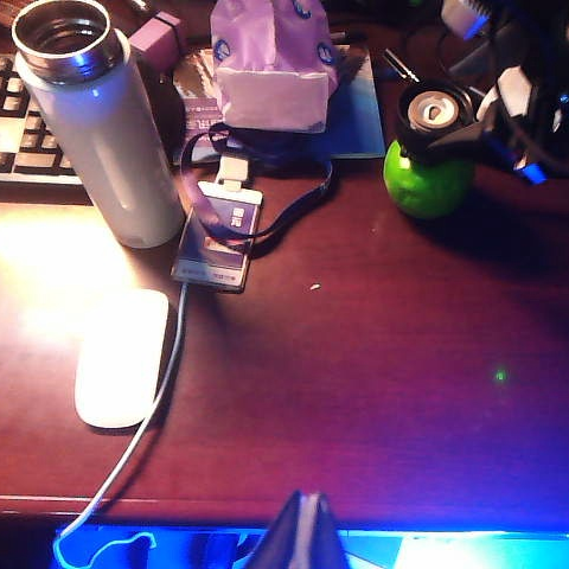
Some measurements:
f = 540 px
<question>what depth is the lanyard at pixel 213,231 at
A. 23.5 cm B. 47.8 cm</question>
<answer>B</answer>
<question>what depth is the apple at pixel 427,189 at
A. 85.5 cm B. 157.6 cm C. 25.2 cm D. 46.4 cm</question>
<answer>D</answer>
<question>The apple at pixel 427,189: left or right of the hand?
A. right B. left</question>
<answer>A</answer>
<question>Please report the left/right offset of the lanyard at pixel 213,231 from the gripper.
A. right: 12.4 cm B. left: 12.4 cm</question>
<answer>B</answer>
